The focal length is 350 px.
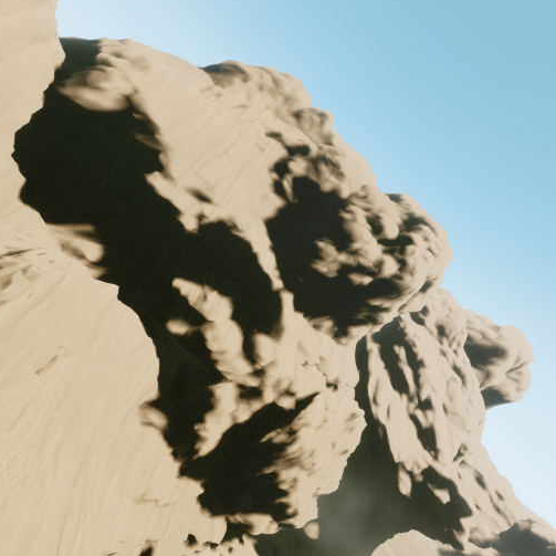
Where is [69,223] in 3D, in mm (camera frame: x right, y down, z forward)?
(-15940, -4155, 28586)

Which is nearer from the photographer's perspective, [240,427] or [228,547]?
[240,427]

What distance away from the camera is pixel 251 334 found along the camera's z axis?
30115 millimetres

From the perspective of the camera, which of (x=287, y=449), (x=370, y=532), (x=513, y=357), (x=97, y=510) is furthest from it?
(x=513, y=357)

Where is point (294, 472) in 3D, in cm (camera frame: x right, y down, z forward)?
(154, 1686, 3034)

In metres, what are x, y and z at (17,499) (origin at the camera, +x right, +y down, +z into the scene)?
(-8.78, 7.50, 12.55)

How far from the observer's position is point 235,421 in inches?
1094

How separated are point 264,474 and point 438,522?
1061 inches

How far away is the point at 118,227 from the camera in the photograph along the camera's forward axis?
29.5 metres

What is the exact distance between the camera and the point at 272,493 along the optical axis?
103ft

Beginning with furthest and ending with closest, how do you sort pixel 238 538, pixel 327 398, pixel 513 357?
pixel 513 357, pixel 238 538, pixel 327 398

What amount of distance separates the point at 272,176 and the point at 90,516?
2981 centimetres

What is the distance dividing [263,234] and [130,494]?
21334mm

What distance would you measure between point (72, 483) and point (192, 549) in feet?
57.1

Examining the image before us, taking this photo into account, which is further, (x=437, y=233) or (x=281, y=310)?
(x=437, y=233)

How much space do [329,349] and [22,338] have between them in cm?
2334

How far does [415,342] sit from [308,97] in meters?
37.9

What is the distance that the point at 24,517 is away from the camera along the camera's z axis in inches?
482

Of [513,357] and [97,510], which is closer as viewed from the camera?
[97,510]

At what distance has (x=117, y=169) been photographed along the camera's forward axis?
28.8 m

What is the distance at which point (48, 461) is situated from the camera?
582 inches

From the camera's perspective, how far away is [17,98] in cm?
2357

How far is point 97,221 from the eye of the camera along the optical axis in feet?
95.8
